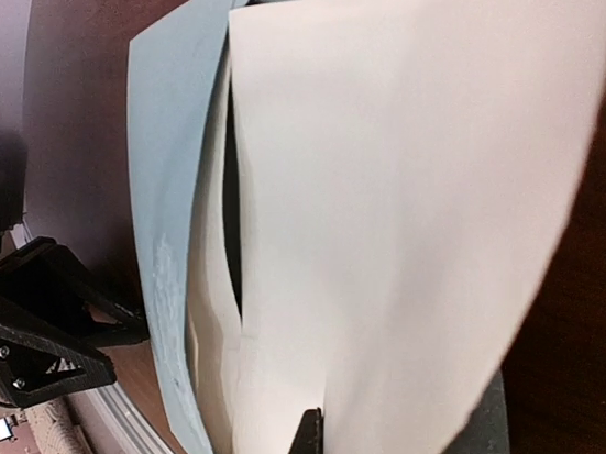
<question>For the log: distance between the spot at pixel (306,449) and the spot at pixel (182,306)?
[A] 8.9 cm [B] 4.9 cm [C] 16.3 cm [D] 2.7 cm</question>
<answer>A</answer>
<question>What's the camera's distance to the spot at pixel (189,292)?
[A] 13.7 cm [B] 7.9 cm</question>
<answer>A</answer>
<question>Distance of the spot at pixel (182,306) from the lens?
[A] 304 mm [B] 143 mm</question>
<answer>B</answer>
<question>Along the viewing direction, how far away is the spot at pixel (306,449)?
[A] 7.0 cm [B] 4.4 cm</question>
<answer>A</answer>
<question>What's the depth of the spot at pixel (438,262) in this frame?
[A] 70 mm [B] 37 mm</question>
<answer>A</answer>
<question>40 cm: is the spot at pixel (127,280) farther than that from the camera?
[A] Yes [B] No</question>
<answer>B</answer>
